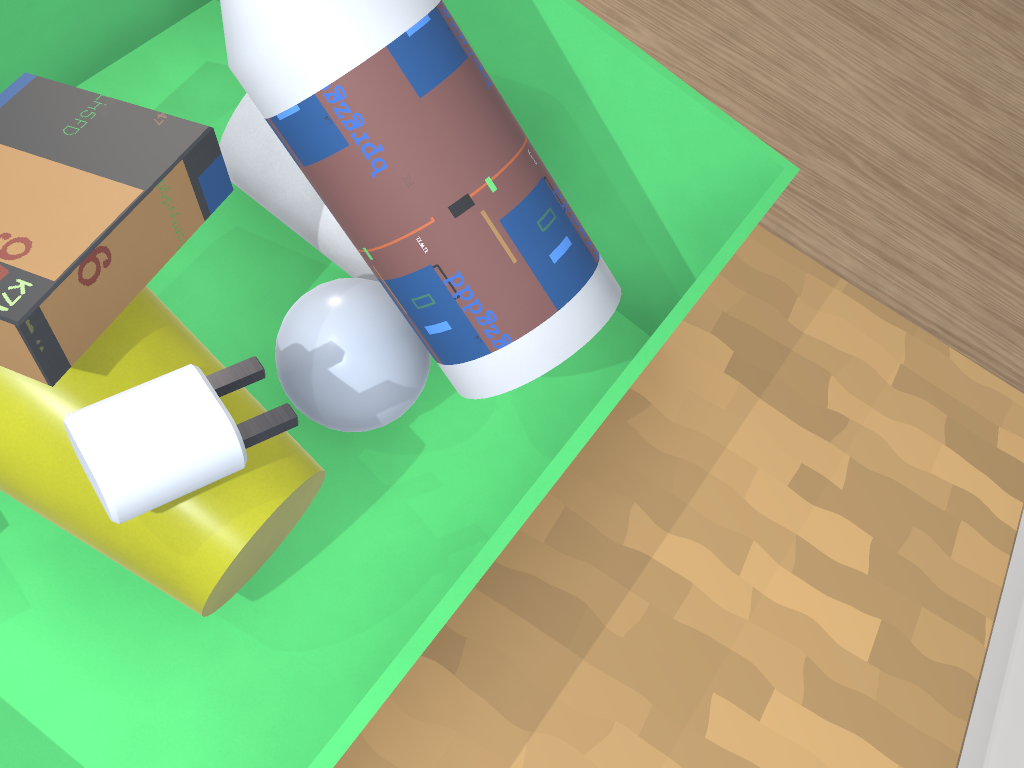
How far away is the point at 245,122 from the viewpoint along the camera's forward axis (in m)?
0.47

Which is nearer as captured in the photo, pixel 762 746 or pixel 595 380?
pixel 762 746

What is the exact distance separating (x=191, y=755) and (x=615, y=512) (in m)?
0.19

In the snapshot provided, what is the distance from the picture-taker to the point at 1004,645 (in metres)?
0.58

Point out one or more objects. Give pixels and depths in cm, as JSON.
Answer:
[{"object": "box", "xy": [90, 213], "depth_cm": 34.7}]

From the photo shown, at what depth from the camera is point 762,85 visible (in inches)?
83.60

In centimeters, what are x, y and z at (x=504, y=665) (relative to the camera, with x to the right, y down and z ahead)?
(-0.3, 10.2, 45.3)

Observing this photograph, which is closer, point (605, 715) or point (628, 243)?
point (605, 715)

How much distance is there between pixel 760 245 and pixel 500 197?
24.8 centimetres

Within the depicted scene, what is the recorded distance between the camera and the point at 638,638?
476 millimetres

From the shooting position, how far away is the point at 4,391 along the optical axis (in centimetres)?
36.5

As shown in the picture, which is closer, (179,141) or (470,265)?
(179,141)

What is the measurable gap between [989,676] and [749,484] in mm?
160

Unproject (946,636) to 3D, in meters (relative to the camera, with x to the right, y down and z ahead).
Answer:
(0.181, 0.105, 0.524)

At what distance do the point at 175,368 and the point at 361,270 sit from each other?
0.12 meters

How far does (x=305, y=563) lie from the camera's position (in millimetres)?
444

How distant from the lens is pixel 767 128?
2.07m

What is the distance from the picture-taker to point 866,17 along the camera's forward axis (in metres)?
2.33
